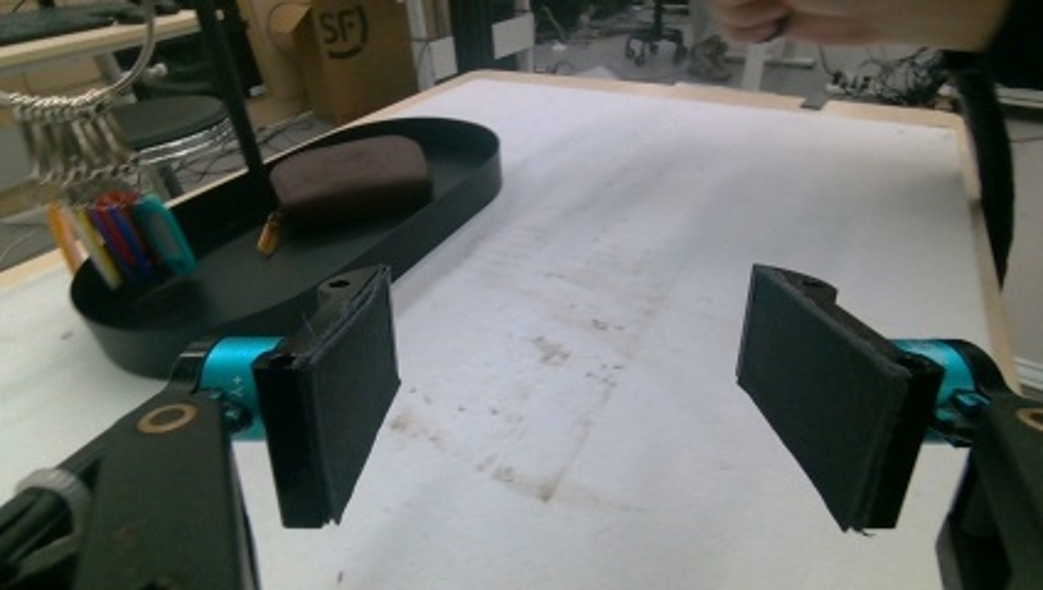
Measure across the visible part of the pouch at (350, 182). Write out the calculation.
True size: about 10.5 cm
Opposite edges: (276, 205), (424, 160)
Apparent size = sqrt((424 - 276)^2 + (205 - 160)^2) = 155 px
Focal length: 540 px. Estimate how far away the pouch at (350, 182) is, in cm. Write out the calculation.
Distance from the camera = focal length * true size / apparent size = 540 * 10.5 / 155 = 36.6 cm
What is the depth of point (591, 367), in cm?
24.4
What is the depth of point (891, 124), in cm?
47.4
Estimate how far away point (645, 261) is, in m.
0.312
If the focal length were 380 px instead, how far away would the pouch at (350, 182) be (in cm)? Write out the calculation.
Distance from the camera = focal length * true size / apparent size = 380 * 10.5 / 155 = 25.7 cm
